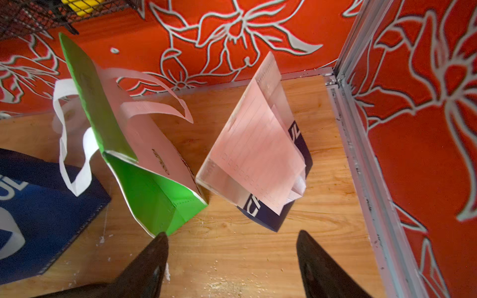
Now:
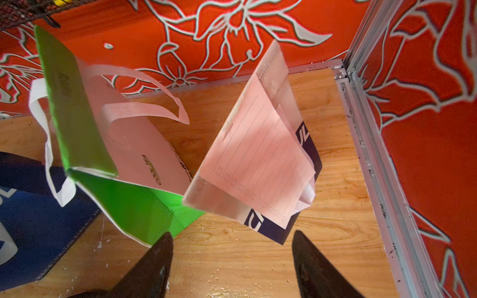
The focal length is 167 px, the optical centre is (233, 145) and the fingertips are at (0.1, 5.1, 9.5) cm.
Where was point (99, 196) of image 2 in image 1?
[121, 179]
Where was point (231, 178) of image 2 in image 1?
[233, 164]
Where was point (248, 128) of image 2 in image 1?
[248, 122]
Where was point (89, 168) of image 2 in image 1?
[118, 153]
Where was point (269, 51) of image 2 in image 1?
[266, 58]
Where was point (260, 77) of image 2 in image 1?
[258, 81]
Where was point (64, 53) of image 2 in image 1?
[84, 57]
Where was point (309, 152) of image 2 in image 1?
[300, 148]
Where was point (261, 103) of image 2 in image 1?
[258, 103]
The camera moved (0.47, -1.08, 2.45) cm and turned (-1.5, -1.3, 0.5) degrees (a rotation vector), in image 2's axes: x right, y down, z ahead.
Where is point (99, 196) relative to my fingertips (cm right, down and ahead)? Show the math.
Same point in image 1: (121, 179)
Lens distortion: small
Corrected for the turn = (121, 179) rotated by (1.5, 1.3, -0.5) degrees = (127, 175)
Disparity in x = 127 - 99 = 28 px
Pixels from centre = 127 - 233 = -106 px
Depth = (focal length × move right - pixels from centre × move ahead) / disparity = (167 × 0.47 - (-106) × 2.45) / 28 = (78.49 - (-259.7)) / 28 = 338.19 / 28 = 12.1 cm
Right of the camera ≈ -9.7 cm
Down from the camera ≈ 3.5 cm
From the fingertips = (right, down, depth) - fingertips = (-9.7, 3.5, 12.1) - (0.1, 5.1, 9.5) = (-9.8, -1.6, 2.6) cm
Between the fingers? no
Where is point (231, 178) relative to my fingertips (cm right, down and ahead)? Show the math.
Same point in image 1: (233, 164)
Lens distortion: small
Corrected for the turn = (233, 164) rotated by (1.5, 1.3, -0.5) degrees = (237, 160)
Disparity in y = 160 - 178 = -18 px
Pixels from centre = 160 - 145 = 15 px
Depth = (focal length × move down - pixels from centre × move ahead) / disparity = (167 × (-1.08) - 15 × 2.45) / (-18) = (-180.36 - 36.75) / (-18) = -217.11 / (-18) = 12.1 cm
Right of the camera = (x - centre x) × depth / focal length = (231 - 233) × 12.1 / 167 = -0.1 cm
Down from the camera = (y - centre y) × depth / focal length = (178 - 145) × 12.1 / 167 = 2.4 cm
From the fingertips = (right, down, depth) - fingertips = (-0.1, 2.4, 12.1) - (0.1, 5.1, 9.5) = (-0.2, -2.7, 2.6) cm
Between the fingers? no
